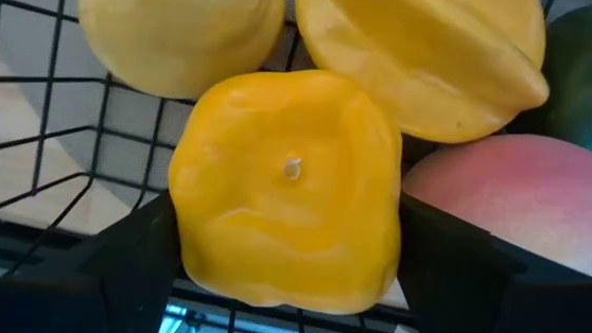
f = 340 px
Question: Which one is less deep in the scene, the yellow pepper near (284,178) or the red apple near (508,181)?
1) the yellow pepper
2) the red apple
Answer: 1) the yellow pepper

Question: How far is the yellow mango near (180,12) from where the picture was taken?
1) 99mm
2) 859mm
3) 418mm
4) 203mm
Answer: 1) 99mm

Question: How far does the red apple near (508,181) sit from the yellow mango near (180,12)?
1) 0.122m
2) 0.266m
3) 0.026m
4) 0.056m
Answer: 1) 0.122m

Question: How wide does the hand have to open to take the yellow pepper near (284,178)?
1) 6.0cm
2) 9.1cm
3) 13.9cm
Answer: 1) 6.0cm

